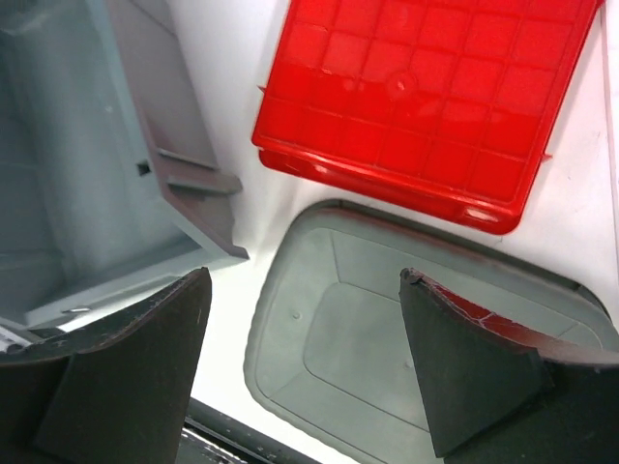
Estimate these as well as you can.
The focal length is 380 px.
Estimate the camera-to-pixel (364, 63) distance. 0.348 metres
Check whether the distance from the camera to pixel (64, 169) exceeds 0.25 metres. Yes
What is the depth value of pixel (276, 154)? 0.410 metres
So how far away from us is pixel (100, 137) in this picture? 0.511 metres
